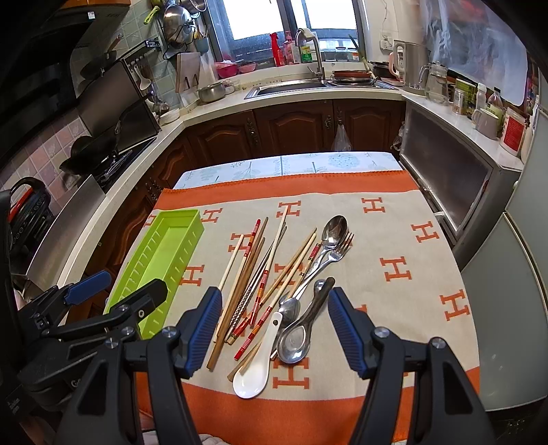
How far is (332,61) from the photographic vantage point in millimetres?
995

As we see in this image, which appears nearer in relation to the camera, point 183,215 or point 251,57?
point 183,215

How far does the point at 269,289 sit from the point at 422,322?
0.236 metres

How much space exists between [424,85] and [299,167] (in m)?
0.870

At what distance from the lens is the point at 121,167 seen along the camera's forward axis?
60.1 centimetres

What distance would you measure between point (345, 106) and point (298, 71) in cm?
57.6

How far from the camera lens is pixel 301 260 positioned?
1.089 ft

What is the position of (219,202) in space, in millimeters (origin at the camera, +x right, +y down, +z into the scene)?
(-129, -79, 475)

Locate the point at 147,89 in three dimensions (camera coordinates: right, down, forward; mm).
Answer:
(-685, -786, 767)

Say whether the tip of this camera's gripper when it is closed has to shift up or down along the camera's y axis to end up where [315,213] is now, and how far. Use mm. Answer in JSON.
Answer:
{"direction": "up", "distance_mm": 80}

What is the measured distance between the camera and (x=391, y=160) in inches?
19.55

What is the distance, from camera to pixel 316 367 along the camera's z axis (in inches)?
8.76

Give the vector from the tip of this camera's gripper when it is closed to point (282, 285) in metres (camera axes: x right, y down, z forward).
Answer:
(0.011, 0.037, 0.178)

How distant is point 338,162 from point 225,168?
324 millimetres

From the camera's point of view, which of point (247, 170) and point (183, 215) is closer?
point (183, 215)

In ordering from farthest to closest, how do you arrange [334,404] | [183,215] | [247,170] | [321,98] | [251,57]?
[251,57]
[321,98]
[247,170]
[183,215]
[334,404]

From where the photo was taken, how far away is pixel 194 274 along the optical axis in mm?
353

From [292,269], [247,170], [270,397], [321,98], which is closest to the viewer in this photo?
[270,397]

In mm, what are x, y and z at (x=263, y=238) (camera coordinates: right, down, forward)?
(-20, 5, 378)

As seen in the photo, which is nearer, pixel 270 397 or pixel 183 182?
pixel 270 397

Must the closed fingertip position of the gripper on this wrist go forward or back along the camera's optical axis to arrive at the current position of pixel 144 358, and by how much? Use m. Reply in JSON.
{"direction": "back", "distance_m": 0.065}

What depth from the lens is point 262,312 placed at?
0.289 meters

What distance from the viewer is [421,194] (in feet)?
1.229

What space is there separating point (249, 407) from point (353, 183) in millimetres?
463

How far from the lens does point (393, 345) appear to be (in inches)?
2.71

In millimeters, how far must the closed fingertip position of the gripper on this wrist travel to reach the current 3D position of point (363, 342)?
66

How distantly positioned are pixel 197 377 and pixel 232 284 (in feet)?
0.523
